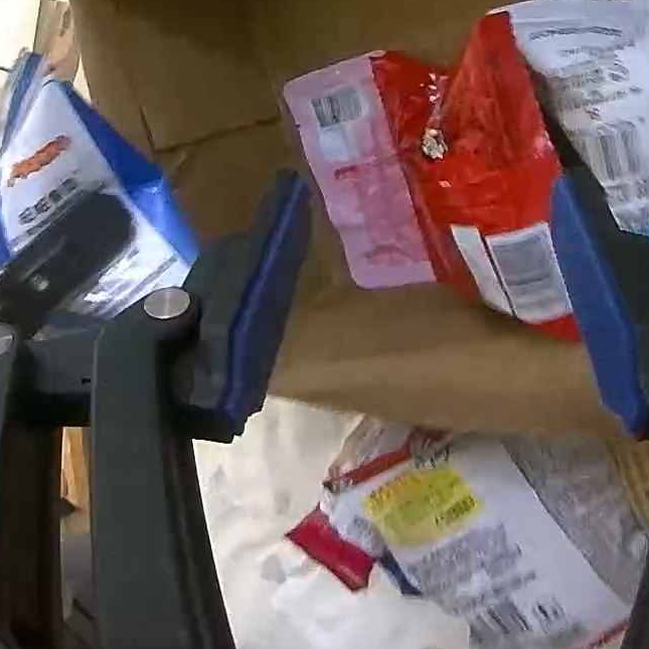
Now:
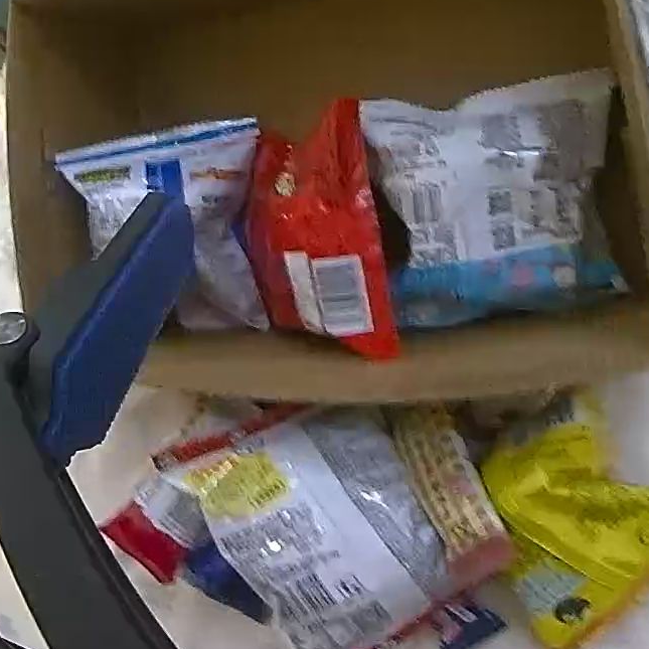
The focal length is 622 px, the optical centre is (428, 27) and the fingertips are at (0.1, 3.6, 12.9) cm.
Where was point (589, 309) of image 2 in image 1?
out of view
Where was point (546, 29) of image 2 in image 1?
out of view
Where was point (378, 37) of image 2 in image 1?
out of view
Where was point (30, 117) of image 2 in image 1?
[130, 106]
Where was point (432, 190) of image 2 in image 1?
[626, 132]
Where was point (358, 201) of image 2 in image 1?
[533, 152]
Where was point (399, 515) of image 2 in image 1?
[607, 527]
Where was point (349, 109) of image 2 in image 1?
[501, 27]
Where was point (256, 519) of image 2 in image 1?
[442, 542]
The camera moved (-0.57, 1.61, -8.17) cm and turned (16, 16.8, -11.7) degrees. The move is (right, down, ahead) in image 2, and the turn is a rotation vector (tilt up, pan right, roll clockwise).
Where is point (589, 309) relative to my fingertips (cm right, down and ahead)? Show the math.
In image 1: out of view, so can't triangulate
Depth: about 24.4 cm
Right of the camera: about 7.0 cm
Down from the camera: about 12.3 cm
Offset = (right, down, depth) - fingertips = (7.0, 12.3, 24.4) - (0.1, 3.6, 12.9) = (6.9, 8.7, 11.5) cm
Between the fingers? no
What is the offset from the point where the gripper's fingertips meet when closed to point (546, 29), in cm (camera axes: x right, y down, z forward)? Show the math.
In image 1: out of view, so can't triangulate
Depth: about 29.8 cm
Right of the camera = (x - centre x) * depth / focal length = (546 - 428) * 29.8 / 622 = 5.7 cm
Down from the camera = (y - centre y) * depth / focal length = (29 - 27) * 29.8 / 622 = 0.1 cm
Offset = (right, down, depth) - fingertips = (5.7, 0.1, 29.8) - (0.1, 3.6, 12.9) = (5.6, -3.5, 16.9) cm
Between the fingers? no
